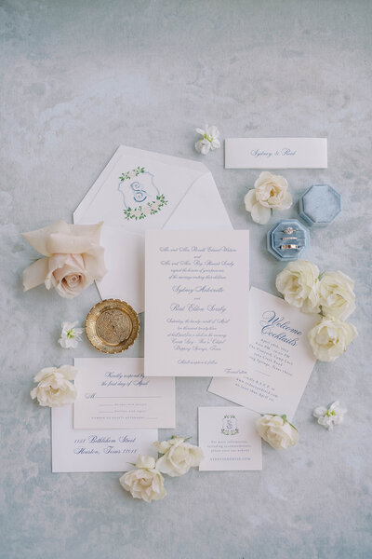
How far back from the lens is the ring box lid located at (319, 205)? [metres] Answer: about 0.749 meters
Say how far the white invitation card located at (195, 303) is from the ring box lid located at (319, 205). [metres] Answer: about 0.191 meters
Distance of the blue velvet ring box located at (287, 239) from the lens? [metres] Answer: about 0.742 meters
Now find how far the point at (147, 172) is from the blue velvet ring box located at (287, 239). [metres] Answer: about 0.191 meters
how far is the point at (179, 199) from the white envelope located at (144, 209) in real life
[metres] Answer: about 0.044 meters
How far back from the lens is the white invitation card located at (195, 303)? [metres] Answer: about 0.746 meters
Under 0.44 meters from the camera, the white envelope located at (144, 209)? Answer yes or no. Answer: no
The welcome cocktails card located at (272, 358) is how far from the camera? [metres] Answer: about 0.757 meters
